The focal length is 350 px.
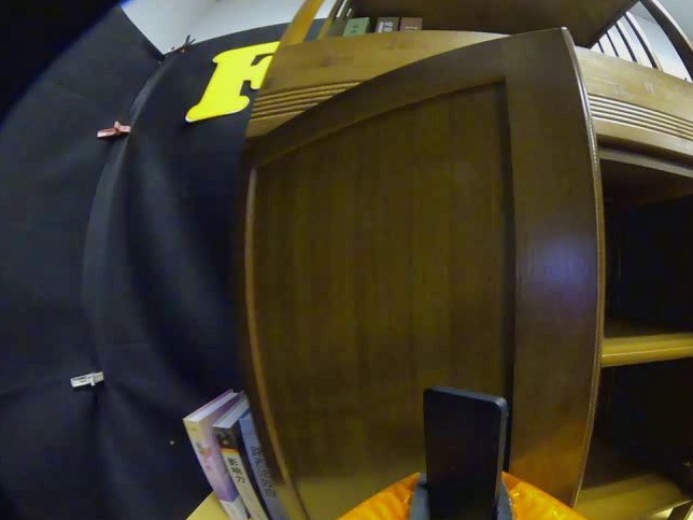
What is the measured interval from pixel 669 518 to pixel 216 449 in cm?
75.7

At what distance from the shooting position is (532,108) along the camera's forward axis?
11.6 centimetres

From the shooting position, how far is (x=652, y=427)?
32.8 centimetres

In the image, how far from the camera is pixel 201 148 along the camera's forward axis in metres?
0.796

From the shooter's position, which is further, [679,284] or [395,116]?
[679,284]

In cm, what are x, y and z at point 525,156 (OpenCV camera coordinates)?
(6.7, -5.0, 11.9)

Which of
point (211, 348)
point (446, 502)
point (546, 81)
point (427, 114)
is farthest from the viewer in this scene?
point (211, 348)

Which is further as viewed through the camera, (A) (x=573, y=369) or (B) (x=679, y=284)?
(B) (x=679, y=284)

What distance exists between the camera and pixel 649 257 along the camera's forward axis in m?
0.403

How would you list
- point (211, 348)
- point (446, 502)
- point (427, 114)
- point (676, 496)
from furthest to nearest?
point (211, 348) > point (676, 496) > point (427, 114) > point (446, 502)

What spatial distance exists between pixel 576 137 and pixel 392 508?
0.542 ft

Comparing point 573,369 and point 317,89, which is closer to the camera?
point 573,369

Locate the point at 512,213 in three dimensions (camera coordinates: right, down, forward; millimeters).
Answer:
(64, -23, 124)

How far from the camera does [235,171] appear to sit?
779mm

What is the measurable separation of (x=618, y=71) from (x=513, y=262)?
342mm

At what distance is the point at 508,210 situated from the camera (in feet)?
0.412

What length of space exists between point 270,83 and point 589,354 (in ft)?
1.229

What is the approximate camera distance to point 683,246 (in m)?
0.310

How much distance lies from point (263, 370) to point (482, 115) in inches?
10.91

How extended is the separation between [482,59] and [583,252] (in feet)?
0.387

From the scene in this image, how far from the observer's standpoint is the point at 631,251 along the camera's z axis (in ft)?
1.519

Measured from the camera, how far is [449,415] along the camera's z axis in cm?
9.3

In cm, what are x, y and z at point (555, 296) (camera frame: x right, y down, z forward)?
(7.5, 1.4, 10.8)
